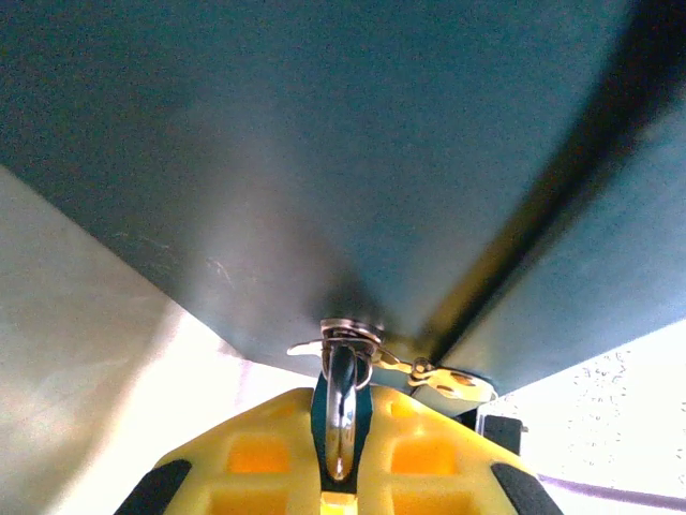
pixel column 85, row 249 observed depth: 0.07 m
pixel column 193, row 203 z-depth: 0.05 m
pixel column 512, row 225 distance from viewpoint: 0.05 m
nearest pick (pixel column 23, row 386, pixel column 549, row 177): pixel column 549, row 177
pixel column 329, row 349 depth: 0.08 m
distance between pixel column 23, row 386 and pixel column 85, row 249: 0.02 m
depth at pixel column 449, row 108: 0.03 m
